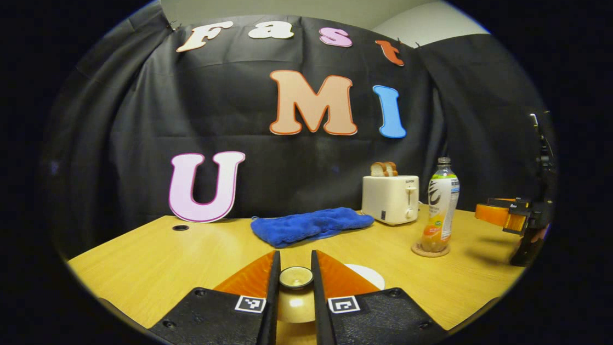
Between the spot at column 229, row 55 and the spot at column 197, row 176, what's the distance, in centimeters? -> 62.6 cm
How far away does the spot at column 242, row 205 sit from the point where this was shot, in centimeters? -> 61.0 cm
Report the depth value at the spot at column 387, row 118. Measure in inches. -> 28.1 in
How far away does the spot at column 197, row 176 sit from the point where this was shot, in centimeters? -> 57.1 cm
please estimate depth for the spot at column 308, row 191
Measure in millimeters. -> 671 mm
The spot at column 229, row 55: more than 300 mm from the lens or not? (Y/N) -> Y
